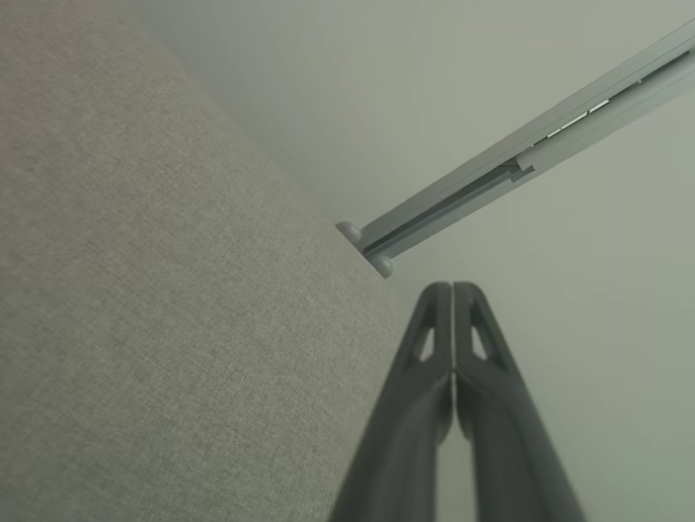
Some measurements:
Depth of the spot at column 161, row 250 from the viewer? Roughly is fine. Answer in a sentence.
From the viewpoint of this photo, the spot at column 161, row 250 is 0.26 meters away.

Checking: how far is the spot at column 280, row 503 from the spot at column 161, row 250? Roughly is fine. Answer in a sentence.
Between the spot at column 280, row 503 and the spot at column 161, row 250, the distance is 0.13 meters.

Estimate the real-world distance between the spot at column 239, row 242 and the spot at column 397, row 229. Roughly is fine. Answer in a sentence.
The actual distance between the spot at column 239, row 242 and the spot at column 397, row 229 is close to 0.45 meters.

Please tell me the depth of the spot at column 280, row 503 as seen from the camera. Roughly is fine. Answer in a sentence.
By my estimate, the spot at column 280, row 503 is 0.23 meters from the camera.

